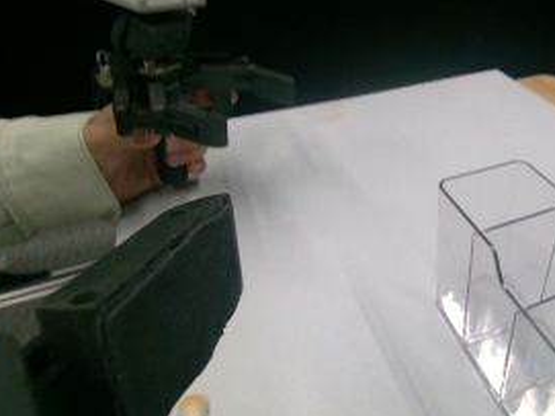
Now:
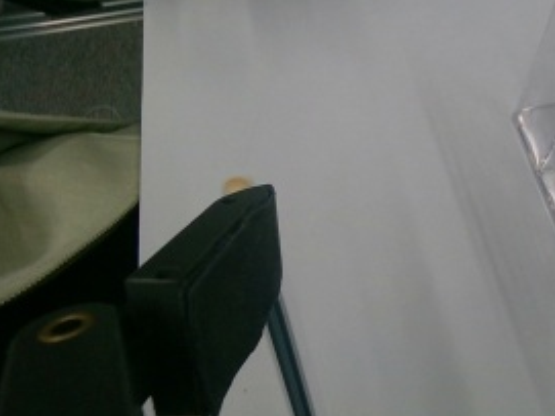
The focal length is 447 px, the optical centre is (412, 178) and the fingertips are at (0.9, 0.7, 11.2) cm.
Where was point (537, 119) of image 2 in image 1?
[451, 301]
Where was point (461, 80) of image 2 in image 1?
[388, 281]
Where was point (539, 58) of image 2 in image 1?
[439, 251]
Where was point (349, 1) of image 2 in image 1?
[292, 229]
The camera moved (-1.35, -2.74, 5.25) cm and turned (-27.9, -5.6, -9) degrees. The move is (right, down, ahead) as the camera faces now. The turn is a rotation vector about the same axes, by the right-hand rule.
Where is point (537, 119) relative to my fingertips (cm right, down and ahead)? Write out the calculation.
In image 1: (451, 301)
Lens distortion: small
Corrected for the turn = (451, 301) rotated by (27.9, 5.6, 9) degrees = (493, 88)
Disparity in x = 493 - 537 = -44 px
Pixels from centre = 493 - 412 = 81 px
Depth = (focal length * move right - pixels from centre * move ahead) / disparity = (447 * (-1.35) - 81 * 5.25) / (-44) = (-603.45 - 425.25) / (-44) = -1028.7 / (-44) = 23.4 cm
Right of the camera = (x - centre x) * depth / focal length = (537 - 412) * 23.4 / 447 = 6.5 cm
Down from the camera = (y - centre y) * depth / focal length = (119 - 178) * 23.4 / 447 = -3.1 cm
From the fingertips = (right, down, depth) - fingertips = (6.5, -3.1, 23.4) - (0.9, 0.7, 11.2) = (5.6, -3.8, 12.2) cm
Would closing now pinch that exact spot? no
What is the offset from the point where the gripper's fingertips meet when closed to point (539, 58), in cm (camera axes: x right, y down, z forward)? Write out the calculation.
In image 1: (439, 251)
Lens distortion: small
Corrected for the turn = (439, 251) rotated by (27.9, 5.6, 9) degrees = (491, 35)
Disparity in x = 491 - 539 = -48 px
Pixels from centre = 491 - 412 = 79 px
Depth = (focal length * move right - pixels from centre * move ahead) / disparity = (447 * (-1.35) - 79 * 5.25) / (-48) = (-603.45 - 414.75) / (-48) = -1018.2 / (-48) = 21.2 cm
Right of the camera = (x - centre x) * depth / focal length = (539 - 412) * 21.2 / 447 = 6.0 cm
Down from the camera = (y - centre y) * depth / focal length = (58 - 178) * 21.2 / 447 = -5.7 cm
From the fingertips = (right, down, depth) - fingertips = (6.0, -5.7, 21.2) - (0.9, 0.7, 11.2) = (5.1, -6.4, 10.0) cm
Would closing now pinch that exact spot? no
